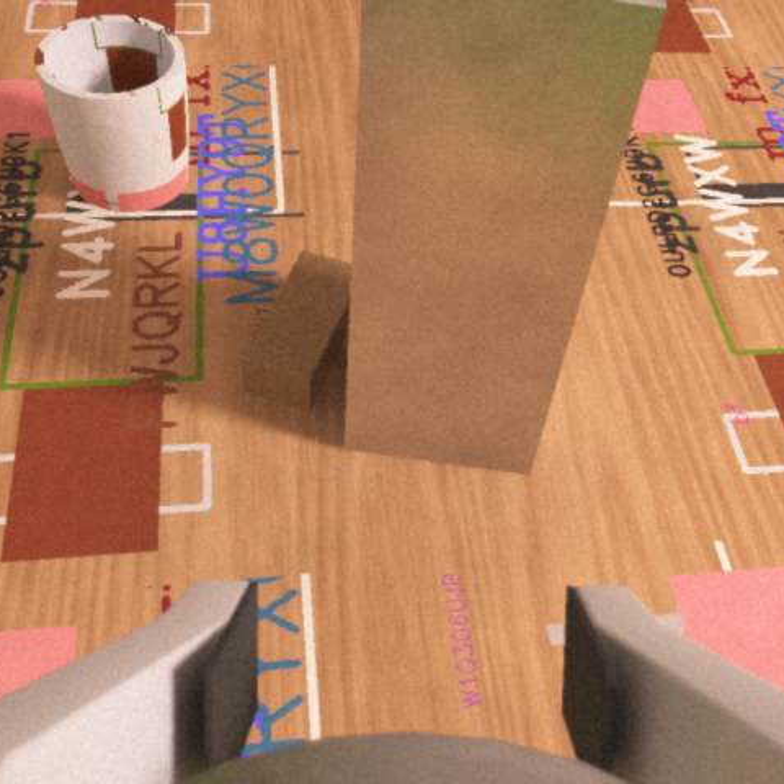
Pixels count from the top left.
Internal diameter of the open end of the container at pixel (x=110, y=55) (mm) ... 55 millimeters
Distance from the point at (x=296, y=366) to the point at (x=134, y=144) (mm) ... 133 millimeters
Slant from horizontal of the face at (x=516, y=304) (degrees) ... 90 degrees
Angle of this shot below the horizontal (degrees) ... 52 degrees
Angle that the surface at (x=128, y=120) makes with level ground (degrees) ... 88 degrees
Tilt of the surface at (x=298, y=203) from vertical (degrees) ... 90 degrees
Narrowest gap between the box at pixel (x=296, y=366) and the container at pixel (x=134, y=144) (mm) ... 81 millimeters
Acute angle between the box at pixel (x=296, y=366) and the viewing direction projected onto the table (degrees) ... 14 degrees
